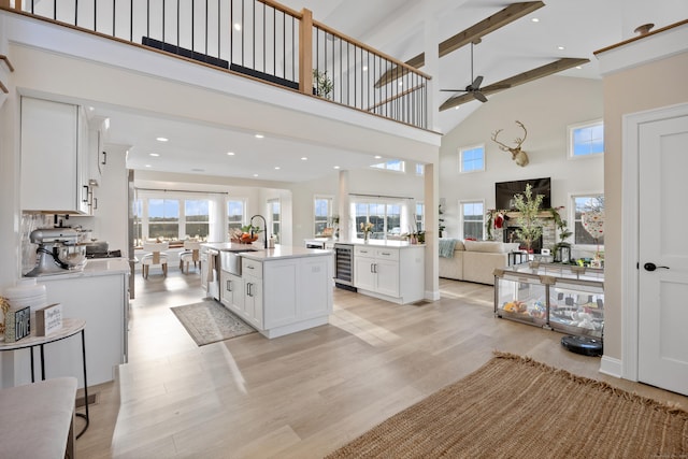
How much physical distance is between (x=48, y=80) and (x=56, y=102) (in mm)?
179

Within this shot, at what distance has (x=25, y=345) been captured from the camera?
1.60 meters

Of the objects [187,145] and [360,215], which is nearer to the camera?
[187,145]

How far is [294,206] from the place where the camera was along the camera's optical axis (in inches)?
351

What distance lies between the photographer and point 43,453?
1031mm

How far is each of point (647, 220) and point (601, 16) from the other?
16.2 ft

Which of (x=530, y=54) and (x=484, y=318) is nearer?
(x=484, y=318)

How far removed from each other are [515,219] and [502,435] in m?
8.60

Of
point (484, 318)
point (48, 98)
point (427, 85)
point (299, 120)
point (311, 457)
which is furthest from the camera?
point (427, 85)

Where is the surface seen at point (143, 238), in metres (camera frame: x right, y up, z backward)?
(-5.35, -0.23, -8.34)

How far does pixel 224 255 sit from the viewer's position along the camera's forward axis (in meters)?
4.33

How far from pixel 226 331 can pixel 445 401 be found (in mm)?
2476

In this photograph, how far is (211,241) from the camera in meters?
9.35

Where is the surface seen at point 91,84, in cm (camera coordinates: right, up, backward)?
(-183, 105, -227)

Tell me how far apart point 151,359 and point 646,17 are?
5.11 meters

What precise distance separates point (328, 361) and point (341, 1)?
5333 millimetres

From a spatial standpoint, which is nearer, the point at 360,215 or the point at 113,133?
the point at 113,133

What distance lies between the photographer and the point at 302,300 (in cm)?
361

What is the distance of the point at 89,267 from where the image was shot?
2.72m

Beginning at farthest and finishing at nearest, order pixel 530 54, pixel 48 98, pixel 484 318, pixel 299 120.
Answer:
pixel 530 54, pixel 484 318, pixel 299 120, pixel 48 98

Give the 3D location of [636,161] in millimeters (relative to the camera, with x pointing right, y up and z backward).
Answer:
(2240, 518, -2389)

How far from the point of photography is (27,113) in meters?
2.15

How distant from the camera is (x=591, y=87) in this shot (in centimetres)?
801
